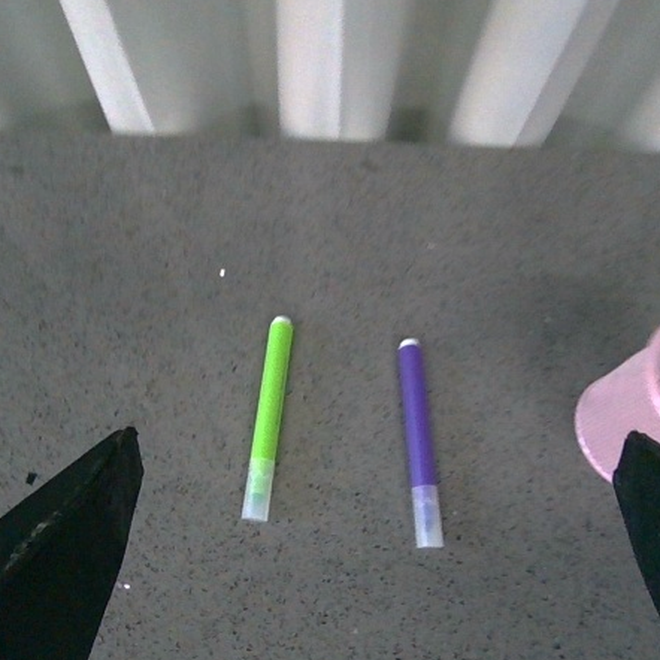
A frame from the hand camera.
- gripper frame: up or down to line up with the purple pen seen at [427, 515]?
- Move the gripper down.
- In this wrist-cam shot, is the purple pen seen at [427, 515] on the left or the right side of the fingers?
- Pretty sure it's right.
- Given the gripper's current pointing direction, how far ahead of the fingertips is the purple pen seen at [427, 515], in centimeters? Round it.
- Close to 17cm.
